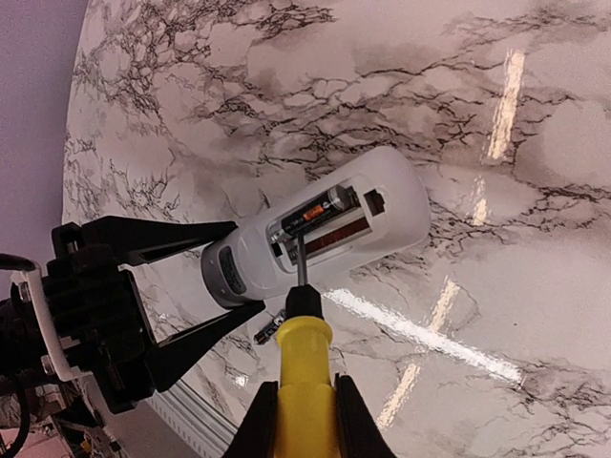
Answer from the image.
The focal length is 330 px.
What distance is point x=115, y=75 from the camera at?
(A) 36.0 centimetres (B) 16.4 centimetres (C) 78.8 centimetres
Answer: (A)
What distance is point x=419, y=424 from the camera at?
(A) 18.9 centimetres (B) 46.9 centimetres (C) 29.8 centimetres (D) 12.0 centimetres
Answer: (A)
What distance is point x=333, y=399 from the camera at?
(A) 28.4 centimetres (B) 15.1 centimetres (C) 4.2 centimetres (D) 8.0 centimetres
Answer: (D)
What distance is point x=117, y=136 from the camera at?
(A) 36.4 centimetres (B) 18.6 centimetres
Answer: (A)
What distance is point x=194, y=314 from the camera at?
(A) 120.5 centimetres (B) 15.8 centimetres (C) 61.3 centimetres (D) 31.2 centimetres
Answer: (D)
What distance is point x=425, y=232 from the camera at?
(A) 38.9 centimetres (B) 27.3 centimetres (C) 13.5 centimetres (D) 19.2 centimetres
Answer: (C)
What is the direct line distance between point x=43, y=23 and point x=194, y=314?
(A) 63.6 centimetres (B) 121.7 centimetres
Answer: (A)
